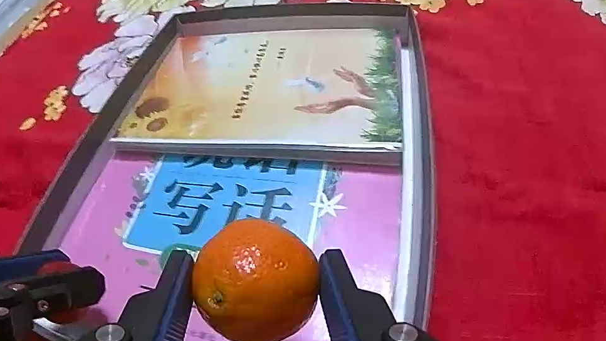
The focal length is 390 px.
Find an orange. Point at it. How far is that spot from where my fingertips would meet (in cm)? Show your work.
Where the fingertips would meet: pixel (261, 267), depth ≈ 12.9 cm
Orange: pixel (254, 272), depth ≈ 10.5 cm
Forward = object depth - fingertip depth = 10.5 - 12.9 = -2.4 cm
Right of the fingertips ≈ -0.2 cm
Down from the fingertips ≈ -0.5 cm
Distance = √(forward² + right² + down²) = √((-2.4)² + (-0.2)² + (-0.5)²) = 2.5 cm
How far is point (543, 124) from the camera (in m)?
0.203
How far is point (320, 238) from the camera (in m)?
0.202
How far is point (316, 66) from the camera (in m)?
0.286
